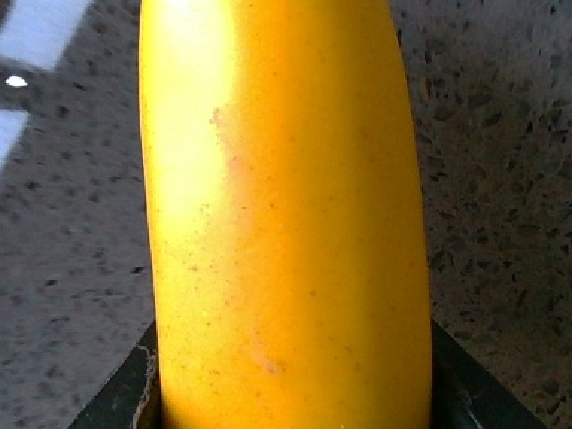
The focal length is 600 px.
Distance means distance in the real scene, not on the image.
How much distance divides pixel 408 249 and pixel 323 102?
2.1cm

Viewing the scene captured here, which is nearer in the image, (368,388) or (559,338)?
(368,388)

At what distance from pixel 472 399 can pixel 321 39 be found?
0.049 m

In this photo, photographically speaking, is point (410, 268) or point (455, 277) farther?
point (455, 277)

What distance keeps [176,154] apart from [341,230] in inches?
0.86

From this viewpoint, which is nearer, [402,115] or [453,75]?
[402,115]

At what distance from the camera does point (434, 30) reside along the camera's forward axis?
117 millimetres

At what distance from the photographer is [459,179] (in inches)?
4.63

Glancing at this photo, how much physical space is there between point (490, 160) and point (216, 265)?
0.226ft

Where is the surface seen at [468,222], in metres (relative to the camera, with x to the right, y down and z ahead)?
(0.035, 0.002, 0.118)

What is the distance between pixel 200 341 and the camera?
7.0cm

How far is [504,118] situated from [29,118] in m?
0.102

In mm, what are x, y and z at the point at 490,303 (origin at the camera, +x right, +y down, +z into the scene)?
(40, 17, 118)

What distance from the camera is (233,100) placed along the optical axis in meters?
0.068

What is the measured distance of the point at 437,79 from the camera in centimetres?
11.7

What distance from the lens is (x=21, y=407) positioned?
13.8 cm

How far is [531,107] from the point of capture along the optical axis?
0.115 metres

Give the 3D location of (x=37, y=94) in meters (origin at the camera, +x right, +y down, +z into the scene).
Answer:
(-0.057, -0.028, 0.132)

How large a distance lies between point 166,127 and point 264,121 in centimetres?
1.3

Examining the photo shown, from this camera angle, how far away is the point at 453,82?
117 millimetres

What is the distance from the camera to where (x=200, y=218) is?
0.228 ft
